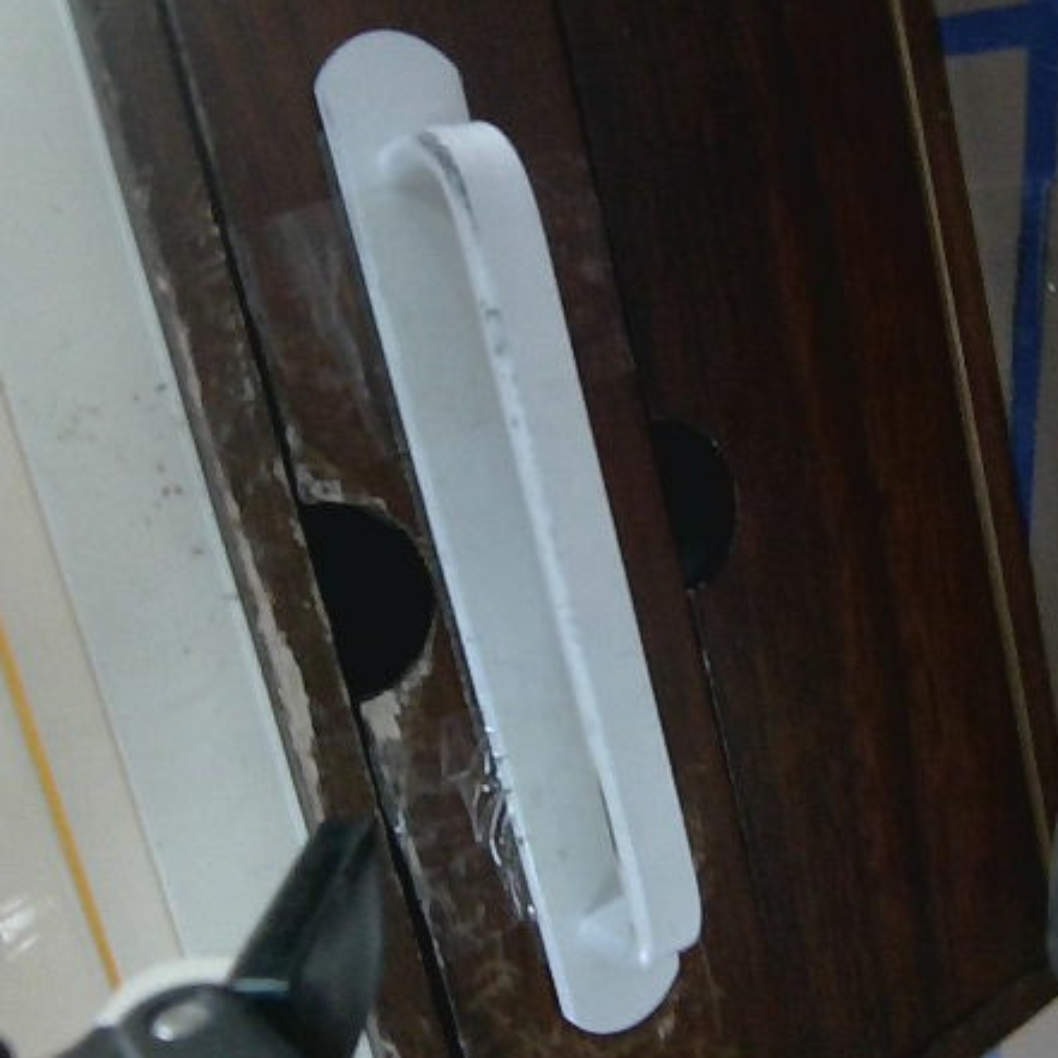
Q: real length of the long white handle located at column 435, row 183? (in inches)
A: 8.0 in end to end.
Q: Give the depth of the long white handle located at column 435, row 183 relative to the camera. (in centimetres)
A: Roughly 19.8 cm.
